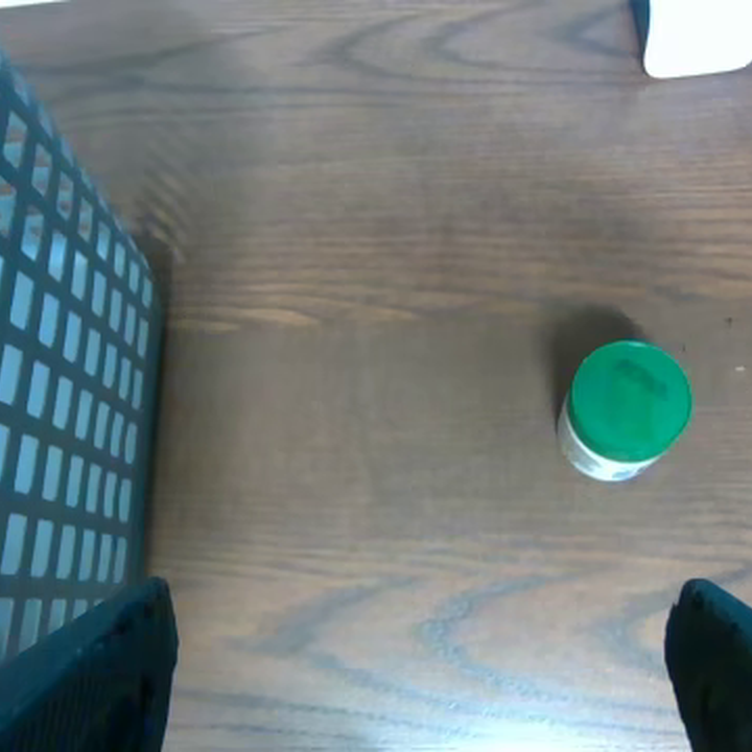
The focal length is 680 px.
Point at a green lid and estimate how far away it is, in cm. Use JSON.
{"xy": [631, 400], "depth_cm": 37.2}
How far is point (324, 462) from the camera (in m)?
0.464
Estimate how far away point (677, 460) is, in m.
0.443
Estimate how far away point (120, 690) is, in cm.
8.3
